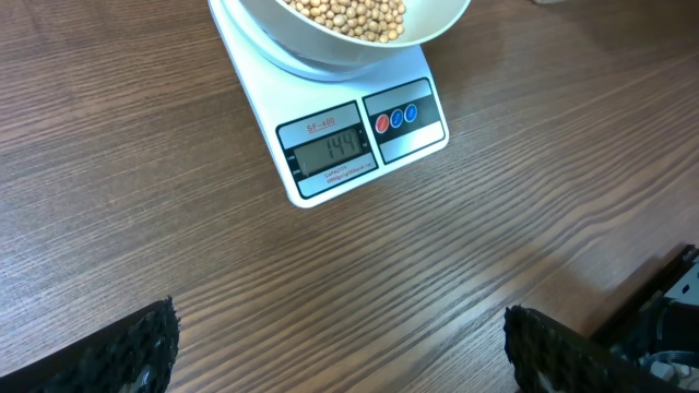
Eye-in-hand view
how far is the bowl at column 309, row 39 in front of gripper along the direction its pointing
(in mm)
138 mm.
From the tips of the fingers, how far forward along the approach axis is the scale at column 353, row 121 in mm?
195 mm.
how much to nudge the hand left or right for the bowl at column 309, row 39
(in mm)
Left 21 mm.
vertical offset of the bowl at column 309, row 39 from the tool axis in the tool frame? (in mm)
Up 65 mm.
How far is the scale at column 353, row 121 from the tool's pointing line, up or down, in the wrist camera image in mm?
Up 6 mm.
